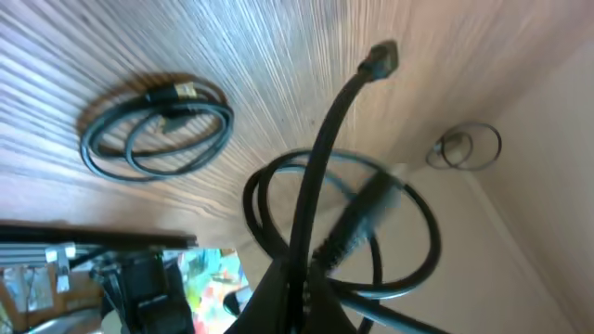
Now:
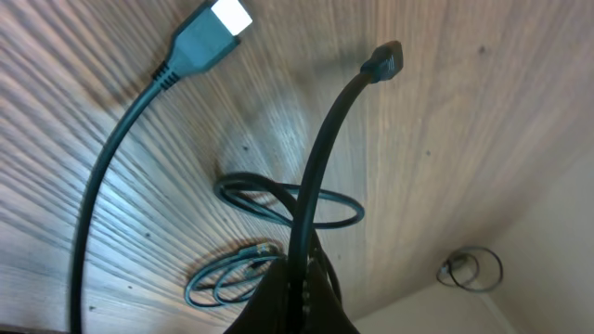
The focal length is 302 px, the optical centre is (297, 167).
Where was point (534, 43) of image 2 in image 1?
out of view
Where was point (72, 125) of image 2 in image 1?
out of view
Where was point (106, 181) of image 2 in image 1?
out of view
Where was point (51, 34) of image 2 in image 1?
out of view
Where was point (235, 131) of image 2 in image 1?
out of view
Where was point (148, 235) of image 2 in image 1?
out of view
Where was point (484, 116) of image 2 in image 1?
out of view
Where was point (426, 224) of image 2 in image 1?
[426, 82]
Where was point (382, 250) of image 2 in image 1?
[369, 117]
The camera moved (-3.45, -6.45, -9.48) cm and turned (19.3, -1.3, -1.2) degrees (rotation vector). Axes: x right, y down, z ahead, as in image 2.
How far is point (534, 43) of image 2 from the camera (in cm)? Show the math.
In image 1: out of view, so can't triangulate
Depth by eye ~ 22.8 cm
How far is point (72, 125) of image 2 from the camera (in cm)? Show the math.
In image 1: out of view, so can't triangulate
Depth by eye ~ 14.5 cm
